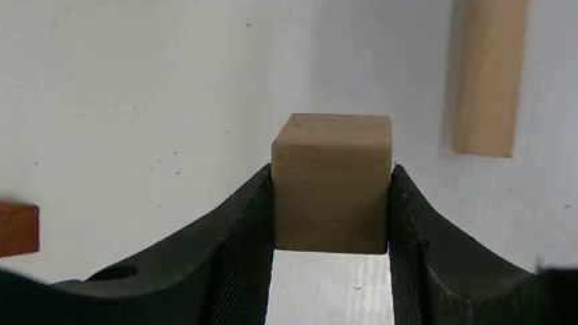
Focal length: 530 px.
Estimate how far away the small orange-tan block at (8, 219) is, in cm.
31.2
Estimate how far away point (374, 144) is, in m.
0.128
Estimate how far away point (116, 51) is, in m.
0.300
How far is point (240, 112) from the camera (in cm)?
29.7
